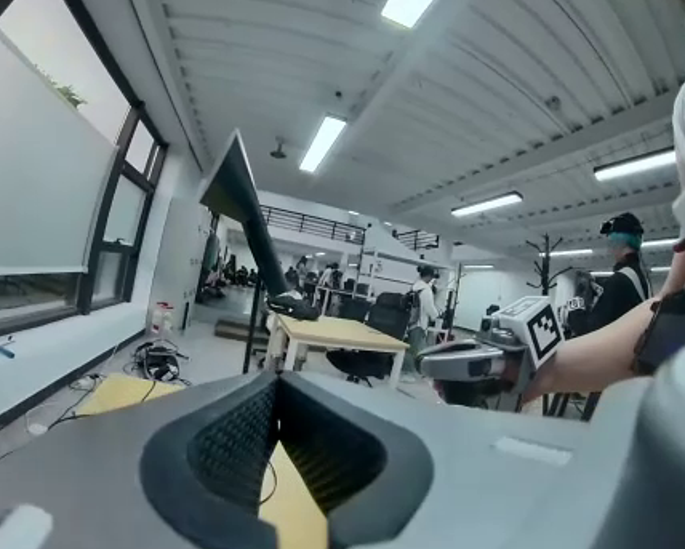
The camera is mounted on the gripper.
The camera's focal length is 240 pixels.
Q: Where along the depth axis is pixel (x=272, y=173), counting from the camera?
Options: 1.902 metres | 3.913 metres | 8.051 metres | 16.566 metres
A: 3.913 metres
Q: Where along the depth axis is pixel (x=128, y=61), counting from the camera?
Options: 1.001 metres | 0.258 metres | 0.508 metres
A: 1.001 metres
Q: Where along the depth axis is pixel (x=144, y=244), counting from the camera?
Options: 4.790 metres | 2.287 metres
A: 2.287 metres
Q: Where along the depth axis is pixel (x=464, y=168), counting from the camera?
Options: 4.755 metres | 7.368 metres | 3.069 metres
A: 3.069 metres
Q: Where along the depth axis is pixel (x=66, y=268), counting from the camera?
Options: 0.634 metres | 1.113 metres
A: 1.113 metres
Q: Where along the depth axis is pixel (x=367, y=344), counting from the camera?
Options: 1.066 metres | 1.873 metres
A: 1.873 metres
